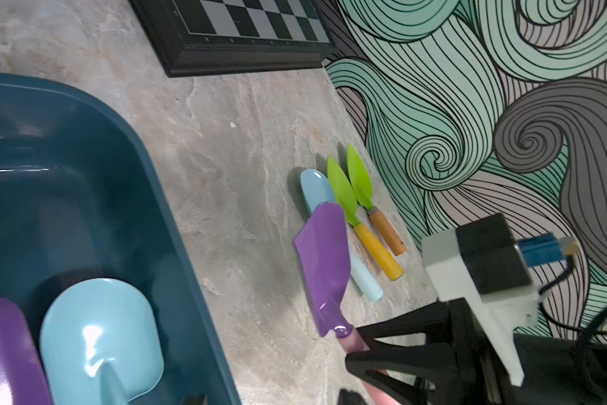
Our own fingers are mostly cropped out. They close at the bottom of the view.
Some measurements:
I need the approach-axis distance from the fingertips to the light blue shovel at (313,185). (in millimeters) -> Approx. 330 mm.
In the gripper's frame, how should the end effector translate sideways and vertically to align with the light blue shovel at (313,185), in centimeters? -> Right 5.8 cm, down 4.2 cm.
